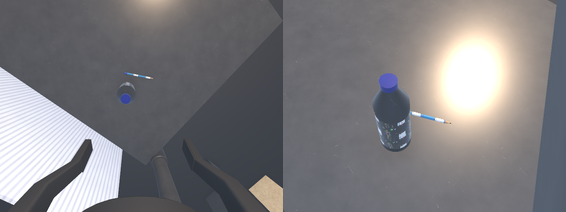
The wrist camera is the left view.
Q1. Depth of the pen located at 138,75 from the viewer in inches? Return JSON.
A1. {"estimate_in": 23.2}

Q2. distance from camera to the bottle located at 126,91 in inches? Return JSON.
A2. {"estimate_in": 17.1}

Q3. Which sits in front relative to the camera, the spot at 236,166 or the spot at 209,44? Return JSON.
A3. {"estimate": "spot at 209,44"}

Q4. At what distance from the camera does the spot at 178,189 appear in inches? Return JSON.
A4. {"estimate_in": 76.0}

Q5. Guess how far the spot at 131,121 is from the lens. [inches] Return JSON.
A5. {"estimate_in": 25.6}

Q6. Figure out the depth difference between the spot at 242,24 and the closer spot at 14,181
[inches] Return JSON.
A6. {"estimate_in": 3.0}

Q7. Let me know the depth of the spot at 88,54. [inches] Return JSON.
A7. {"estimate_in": 21.9}

